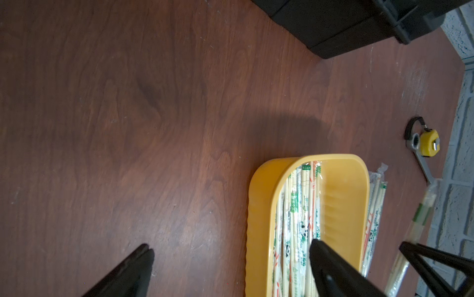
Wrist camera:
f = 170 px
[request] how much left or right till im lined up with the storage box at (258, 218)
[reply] 0.027 meters to the right.
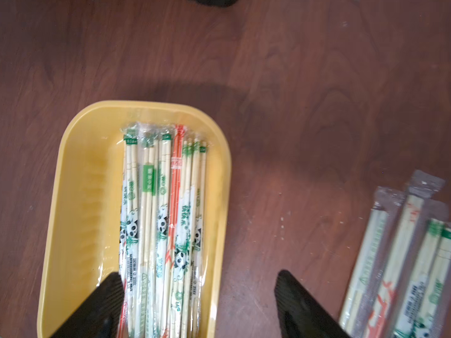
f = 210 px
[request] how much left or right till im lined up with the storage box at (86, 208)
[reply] 0.131 meters to the left.
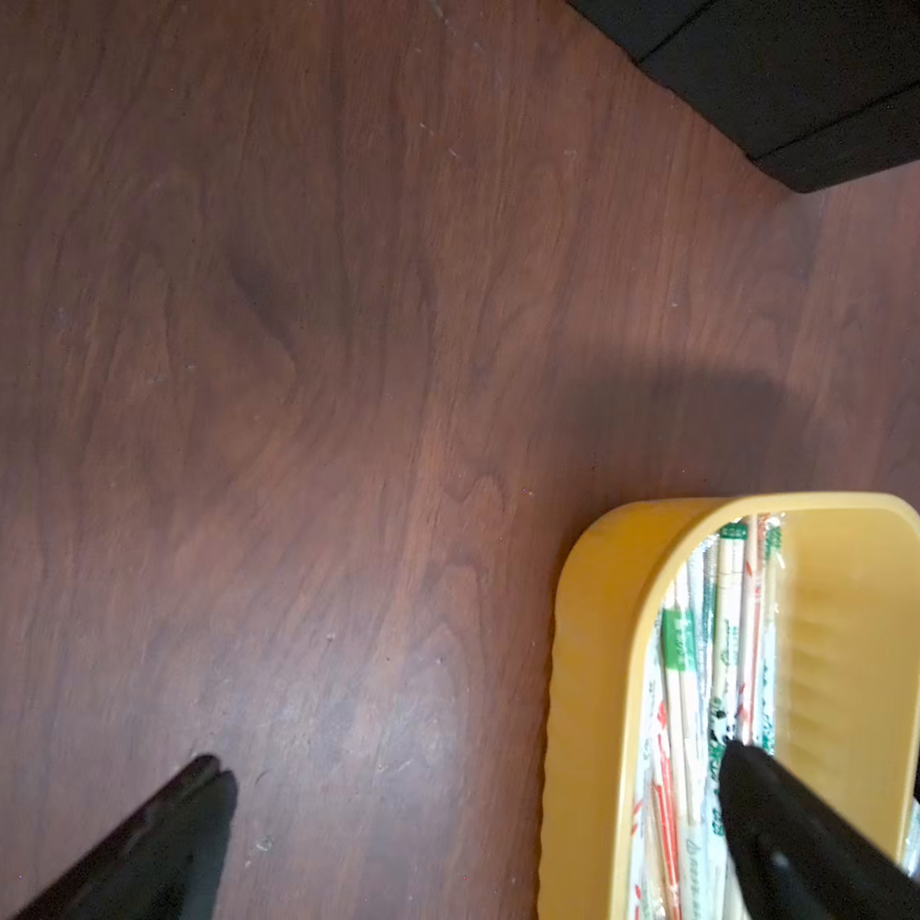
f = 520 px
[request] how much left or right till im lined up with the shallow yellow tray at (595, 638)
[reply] 0.039 meters to the right.
